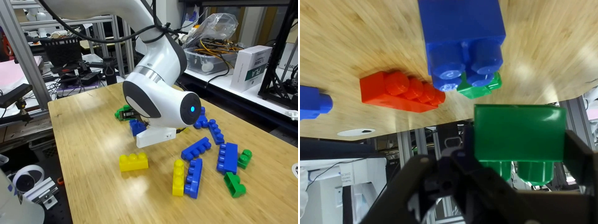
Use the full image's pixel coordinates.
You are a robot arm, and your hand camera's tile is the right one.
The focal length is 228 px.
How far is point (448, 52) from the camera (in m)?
0.171
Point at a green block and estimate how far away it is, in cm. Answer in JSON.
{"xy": [518, 132], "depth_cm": 15.0}
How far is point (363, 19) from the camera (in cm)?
18.4
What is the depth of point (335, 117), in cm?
44.9
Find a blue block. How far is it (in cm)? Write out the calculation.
Pixel: (464, 23)
Opposite edges: (425, 46), (505, 36)
Size in pixels = √((505 - 425)² + (46 - 36)²) = 81 px
Physical size ≈ 6.2 cm
Depth = focal length · physical size / size in pixels = 228 · 6.2 / 81 = 17.5 cm
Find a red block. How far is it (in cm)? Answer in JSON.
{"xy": [400, 95], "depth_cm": 30.1}
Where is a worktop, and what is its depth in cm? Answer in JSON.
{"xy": [544, 62], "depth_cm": 35.7}
